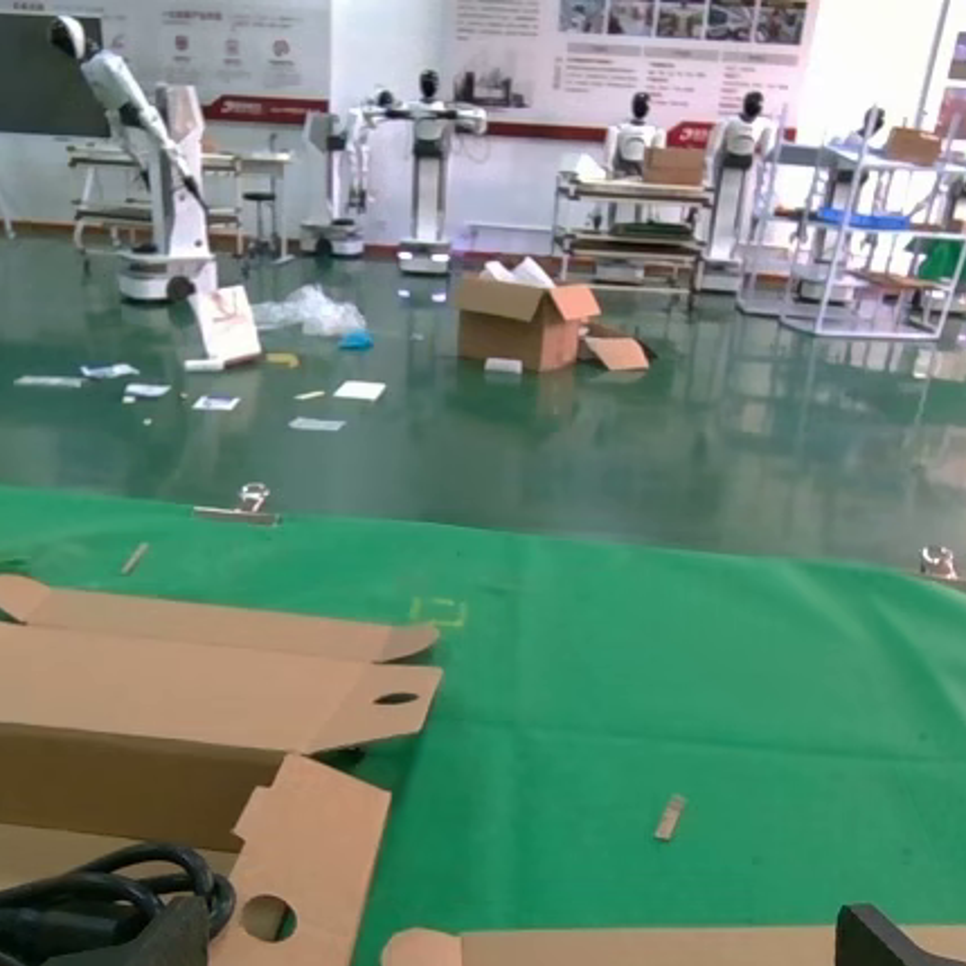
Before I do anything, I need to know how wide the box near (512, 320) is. Something like 0.33m.
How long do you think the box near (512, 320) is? Approximately 0.56m.
